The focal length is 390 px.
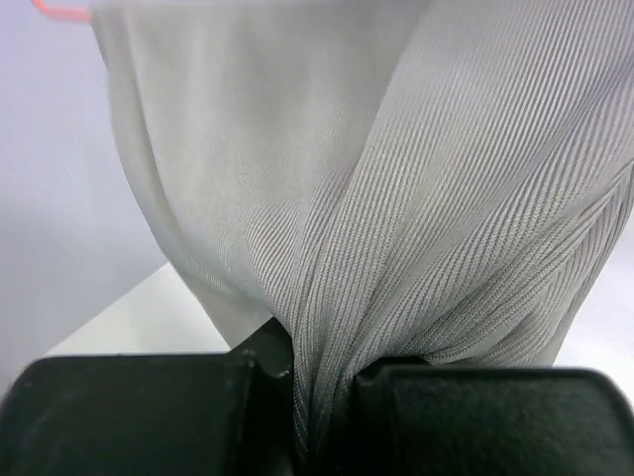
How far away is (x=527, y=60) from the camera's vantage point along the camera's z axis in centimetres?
7.5

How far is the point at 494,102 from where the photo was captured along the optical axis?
75 millimetres

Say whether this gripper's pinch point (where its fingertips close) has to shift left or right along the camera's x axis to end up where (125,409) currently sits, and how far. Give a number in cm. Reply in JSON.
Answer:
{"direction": "left", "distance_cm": 1.7}

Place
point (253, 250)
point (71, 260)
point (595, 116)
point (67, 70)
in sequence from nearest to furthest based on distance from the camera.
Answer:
point (595, 116), point (253, 250), point (67, 70), point (71, 260)

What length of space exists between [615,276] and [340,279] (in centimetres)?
44.3

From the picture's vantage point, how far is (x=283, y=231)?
8.9cm

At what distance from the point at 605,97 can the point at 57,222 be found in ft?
1.82

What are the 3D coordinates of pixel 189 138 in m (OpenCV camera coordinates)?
(-0.047, -0.035, 0.136)

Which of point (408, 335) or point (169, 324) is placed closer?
point (408, 335)

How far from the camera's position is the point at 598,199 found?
0.07m

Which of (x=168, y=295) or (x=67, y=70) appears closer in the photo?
(x=67, y=70)

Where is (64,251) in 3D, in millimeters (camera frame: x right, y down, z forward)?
(-335, 17, 499)

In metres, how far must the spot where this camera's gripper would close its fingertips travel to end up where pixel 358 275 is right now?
0.08

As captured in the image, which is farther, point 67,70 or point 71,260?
point 71,260

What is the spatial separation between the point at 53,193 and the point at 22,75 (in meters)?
0.13

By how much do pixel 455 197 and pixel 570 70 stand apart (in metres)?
0.03

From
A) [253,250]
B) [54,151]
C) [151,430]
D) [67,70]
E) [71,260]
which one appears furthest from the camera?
[71,260]

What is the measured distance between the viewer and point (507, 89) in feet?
0.25

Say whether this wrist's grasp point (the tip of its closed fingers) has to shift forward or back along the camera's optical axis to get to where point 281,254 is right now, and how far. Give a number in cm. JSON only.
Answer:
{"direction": "back", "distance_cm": 6.3}

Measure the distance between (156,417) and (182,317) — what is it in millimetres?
534

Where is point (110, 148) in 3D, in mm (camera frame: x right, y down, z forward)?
(-257, -110, 466)

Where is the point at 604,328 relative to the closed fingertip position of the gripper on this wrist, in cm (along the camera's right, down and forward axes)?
(27.3, 6.8, 22.1)

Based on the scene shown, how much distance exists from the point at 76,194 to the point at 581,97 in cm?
53.1

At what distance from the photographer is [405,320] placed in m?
0.07

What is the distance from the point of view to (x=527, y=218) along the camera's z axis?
0.231 ft

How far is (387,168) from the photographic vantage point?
7.8 cm

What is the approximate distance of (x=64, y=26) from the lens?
383 mm
